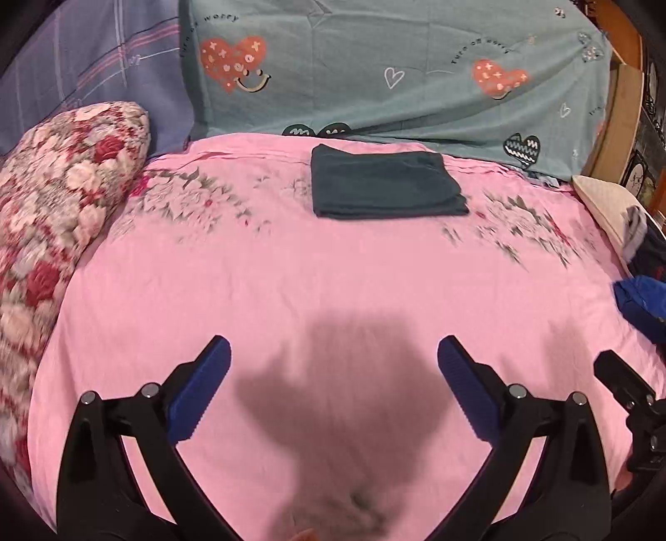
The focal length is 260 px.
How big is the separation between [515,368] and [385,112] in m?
0.512

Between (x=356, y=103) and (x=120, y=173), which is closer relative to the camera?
(x=120, y=173)

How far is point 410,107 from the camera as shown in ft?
1.487

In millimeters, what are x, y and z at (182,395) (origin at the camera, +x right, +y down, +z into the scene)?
(-48, 42, 64)

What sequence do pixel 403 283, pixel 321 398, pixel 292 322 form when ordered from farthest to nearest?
1. pixel 403 283
2. pixel 292 322
3. pixel 321 398

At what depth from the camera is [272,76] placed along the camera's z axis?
1.365 feet

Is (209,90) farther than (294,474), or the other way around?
(209,90)

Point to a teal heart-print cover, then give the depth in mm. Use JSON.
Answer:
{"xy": [396, 70], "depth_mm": 409}

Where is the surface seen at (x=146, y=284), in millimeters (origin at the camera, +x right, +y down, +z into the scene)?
(-232, 24, 259)

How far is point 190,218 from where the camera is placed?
34.2cm

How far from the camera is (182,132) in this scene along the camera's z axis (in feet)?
1.408

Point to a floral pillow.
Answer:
(54, 199)

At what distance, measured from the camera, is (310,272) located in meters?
0.289

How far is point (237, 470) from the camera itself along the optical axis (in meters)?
0.143

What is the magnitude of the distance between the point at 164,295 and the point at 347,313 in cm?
21.2

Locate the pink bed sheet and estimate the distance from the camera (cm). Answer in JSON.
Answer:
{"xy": [291, 291], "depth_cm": 27.0}

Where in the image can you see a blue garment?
[641, 300]

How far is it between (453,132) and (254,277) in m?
0.534

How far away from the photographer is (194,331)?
0.747 feet

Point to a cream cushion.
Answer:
(603, 199)

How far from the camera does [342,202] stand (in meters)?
0.352

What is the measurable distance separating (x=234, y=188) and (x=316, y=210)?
0.521ft
